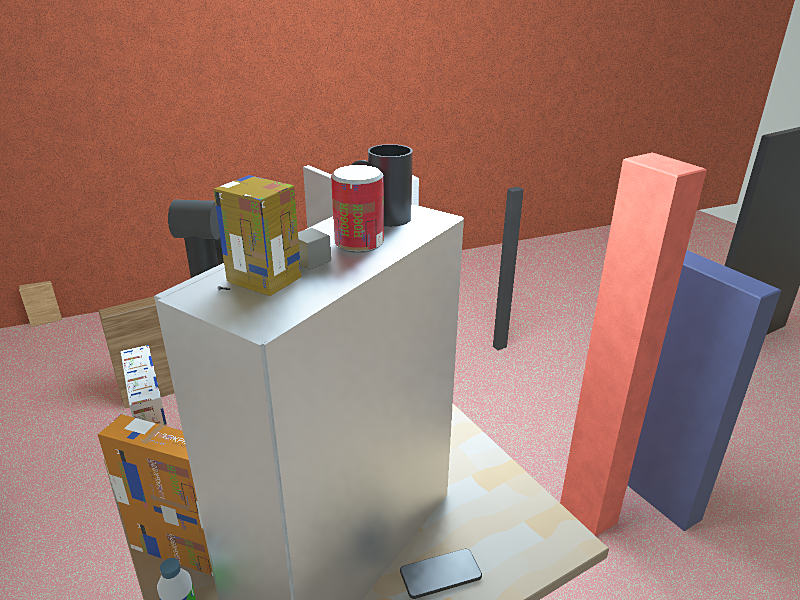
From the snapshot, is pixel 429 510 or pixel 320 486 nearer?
pixel 320 486

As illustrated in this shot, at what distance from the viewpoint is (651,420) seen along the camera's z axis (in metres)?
2.34

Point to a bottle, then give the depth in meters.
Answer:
(174, 582), 1.025 meters

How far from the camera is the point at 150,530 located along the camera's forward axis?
1169 millimetres

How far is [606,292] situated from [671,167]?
43.1 centimetres

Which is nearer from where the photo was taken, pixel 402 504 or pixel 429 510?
pixel 402 504

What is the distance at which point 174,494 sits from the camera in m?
1.09

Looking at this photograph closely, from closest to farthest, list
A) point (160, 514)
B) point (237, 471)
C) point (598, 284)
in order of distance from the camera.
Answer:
1. point (237, 471)
2. point (160, 514)
3. point (598, 284)

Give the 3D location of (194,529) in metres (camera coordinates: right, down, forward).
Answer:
(-0.364, 0.407, 1.117)

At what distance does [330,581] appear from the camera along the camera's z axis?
1.01 m

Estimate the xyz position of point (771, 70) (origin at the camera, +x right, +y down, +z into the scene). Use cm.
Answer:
(282.6, -174.6, 479.9)

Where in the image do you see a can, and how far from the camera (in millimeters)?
(358, 208), 882 millimeters

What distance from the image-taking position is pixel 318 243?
86.4 centimetres

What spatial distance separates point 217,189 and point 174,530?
0.69 m

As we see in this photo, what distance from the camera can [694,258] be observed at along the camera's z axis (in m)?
2.08

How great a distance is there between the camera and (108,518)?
7.812 feet

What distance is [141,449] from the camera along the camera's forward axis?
3.472ft

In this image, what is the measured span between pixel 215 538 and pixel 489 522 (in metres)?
0.56

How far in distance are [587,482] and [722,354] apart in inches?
25.72
